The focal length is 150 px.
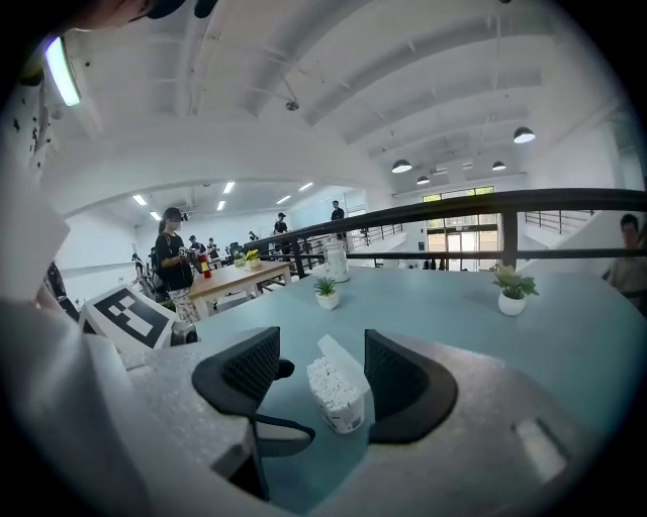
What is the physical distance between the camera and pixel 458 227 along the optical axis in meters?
4.802

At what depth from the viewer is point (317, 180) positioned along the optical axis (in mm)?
3528

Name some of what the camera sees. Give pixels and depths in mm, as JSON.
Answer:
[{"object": "tub", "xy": [339, 397], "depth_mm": 113}]

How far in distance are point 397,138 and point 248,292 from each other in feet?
18.844

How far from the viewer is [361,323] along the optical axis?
1.087 ft

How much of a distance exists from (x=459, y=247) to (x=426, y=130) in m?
4.418

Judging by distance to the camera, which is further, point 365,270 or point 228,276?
point 228,276

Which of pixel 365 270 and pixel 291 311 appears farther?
pixel 365 270

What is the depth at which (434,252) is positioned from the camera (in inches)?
23.13

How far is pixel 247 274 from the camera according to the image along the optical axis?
113.4 cm

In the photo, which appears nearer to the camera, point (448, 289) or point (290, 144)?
point (448, 289)

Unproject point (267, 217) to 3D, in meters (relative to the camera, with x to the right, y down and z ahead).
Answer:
(-2.274, -1.688, 6.173)

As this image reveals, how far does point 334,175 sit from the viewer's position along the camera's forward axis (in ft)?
12.385

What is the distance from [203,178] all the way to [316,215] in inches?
159.90

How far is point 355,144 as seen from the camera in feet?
13.599

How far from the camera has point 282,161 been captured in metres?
2.873

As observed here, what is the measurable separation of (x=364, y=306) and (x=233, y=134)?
11.524 feet

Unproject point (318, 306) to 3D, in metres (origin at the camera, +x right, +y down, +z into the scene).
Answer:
(-0.007, 0.148, 0.450)
